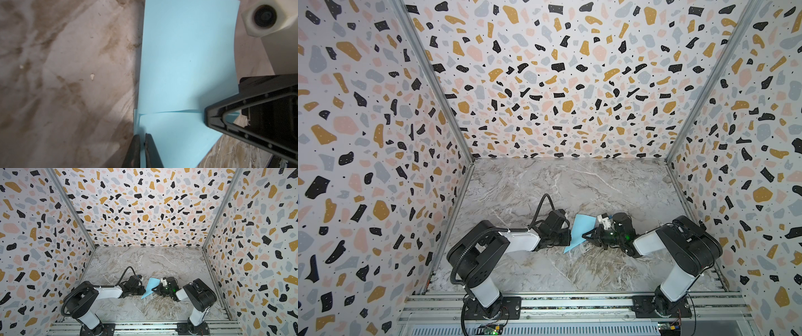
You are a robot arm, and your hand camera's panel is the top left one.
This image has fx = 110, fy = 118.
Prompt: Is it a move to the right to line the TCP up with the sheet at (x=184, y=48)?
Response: yes

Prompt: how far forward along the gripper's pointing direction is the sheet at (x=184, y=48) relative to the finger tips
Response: 0.038 m

